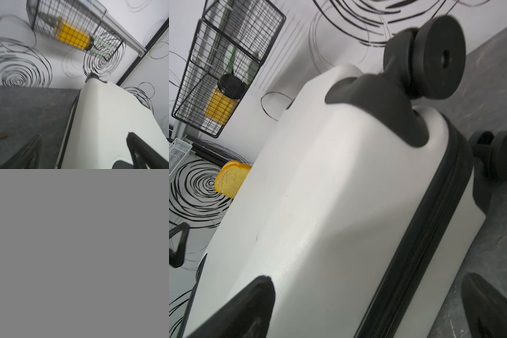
**Question:** How long is a straight line from the fingertips to the zippers at [424, 215]? Tell me briefly.
**Answer:** Roughly 3.3 inches.

